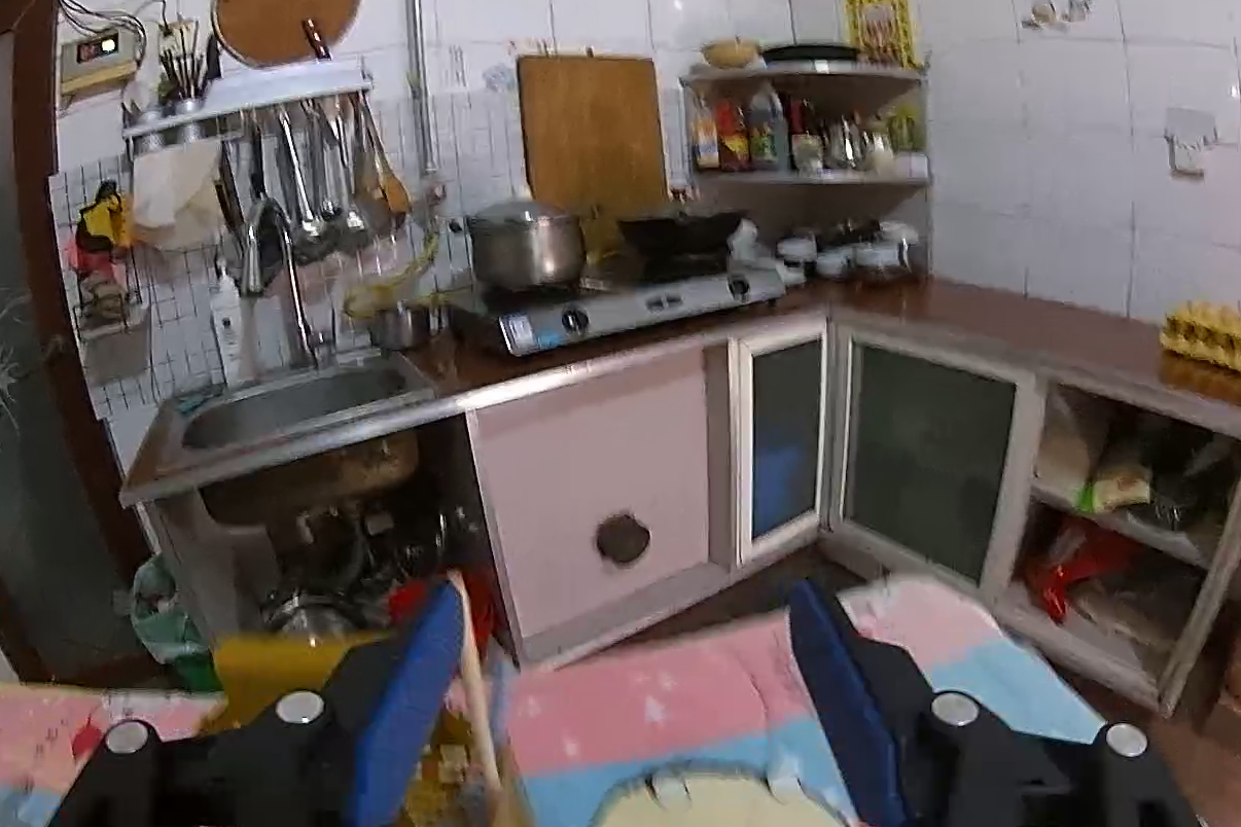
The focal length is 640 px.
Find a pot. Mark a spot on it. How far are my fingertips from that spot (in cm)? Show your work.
Where the fingertips would meet: pixel (628, 590), depth: about 12.9 cm
Pot: pixel (525, 244), depth: about 123.8 cm
Forward = object depth - fingertip depth = 123.8 - 12.9 = 110.9 cm
Right of the fingertips: about -19.7 cm
Down from the fingertips: about -38.3 cm
Distance = sqrt(forward^2 + right^2 + down^2) = sqrt(110.9^2 + (-19.7)^2 + (-38.3)^2) = 119.0 cm
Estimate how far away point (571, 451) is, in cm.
125.7
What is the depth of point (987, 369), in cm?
115.6
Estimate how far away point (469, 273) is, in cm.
155.1
